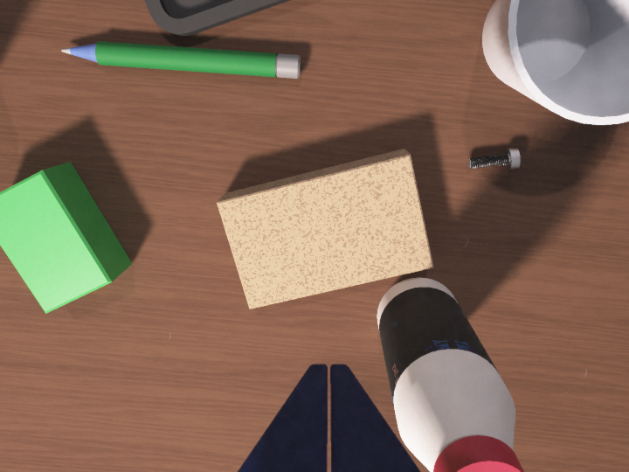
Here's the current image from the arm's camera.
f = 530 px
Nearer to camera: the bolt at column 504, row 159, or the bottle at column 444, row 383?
Going with the bottle.

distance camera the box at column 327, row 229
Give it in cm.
The box at column 327, row 229 sits about 27.5 cm away.

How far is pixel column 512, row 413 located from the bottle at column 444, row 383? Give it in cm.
Just about 2.9 cm.

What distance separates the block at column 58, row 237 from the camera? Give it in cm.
The depth is 27.3 cm.

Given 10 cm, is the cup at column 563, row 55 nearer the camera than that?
no

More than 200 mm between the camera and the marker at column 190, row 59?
yes

